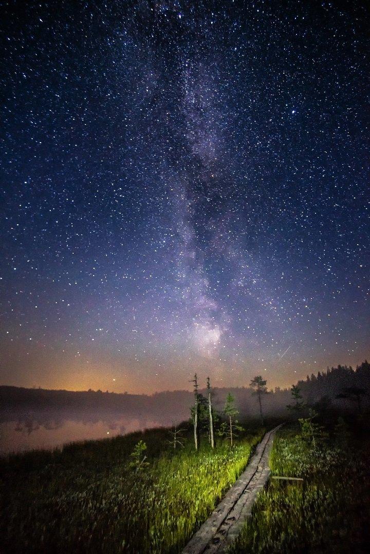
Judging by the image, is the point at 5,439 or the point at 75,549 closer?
the point at 75,549

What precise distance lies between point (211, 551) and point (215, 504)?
327cm

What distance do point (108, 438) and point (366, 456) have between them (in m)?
27.0

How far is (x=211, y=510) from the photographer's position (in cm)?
789

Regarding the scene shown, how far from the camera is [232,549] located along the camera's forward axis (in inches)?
215

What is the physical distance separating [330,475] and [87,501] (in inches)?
410

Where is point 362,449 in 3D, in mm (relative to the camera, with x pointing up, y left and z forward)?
(-12233, -12561, 16750)

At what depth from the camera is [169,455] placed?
64.5 ft

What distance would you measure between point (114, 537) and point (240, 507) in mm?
4209

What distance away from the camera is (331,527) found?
5656 mm

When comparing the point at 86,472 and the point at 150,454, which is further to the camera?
the point at 150,454

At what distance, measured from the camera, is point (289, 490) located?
8.90 meters

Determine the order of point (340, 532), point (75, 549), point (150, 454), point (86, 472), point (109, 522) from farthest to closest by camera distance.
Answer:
point (150, 454), point (86, 472), point (109, 522), point (75, 549), point (340, 532)

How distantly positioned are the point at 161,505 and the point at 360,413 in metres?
49.2

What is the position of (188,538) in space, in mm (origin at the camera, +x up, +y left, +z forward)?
(-6955, -89, 6277)

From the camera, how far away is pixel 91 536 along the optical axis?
22.2 ft

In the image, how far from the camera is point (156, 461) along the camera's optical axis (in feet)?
56.8

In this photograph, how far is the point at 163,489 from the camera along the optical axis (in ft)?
35.5

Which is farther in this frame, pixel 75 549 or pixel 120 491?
pixel 120 491

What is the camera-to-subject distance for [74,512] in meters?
8.68

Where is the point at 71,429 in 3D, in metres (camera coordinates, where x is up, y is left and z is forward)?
(-38.67, 28.89, 60.09)

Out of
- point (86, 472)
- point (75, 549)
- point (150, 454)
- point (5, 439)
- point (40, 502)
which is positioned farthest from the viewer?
point (5, 439)

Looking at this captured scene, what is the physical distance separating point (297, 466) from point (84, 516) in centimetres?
1092
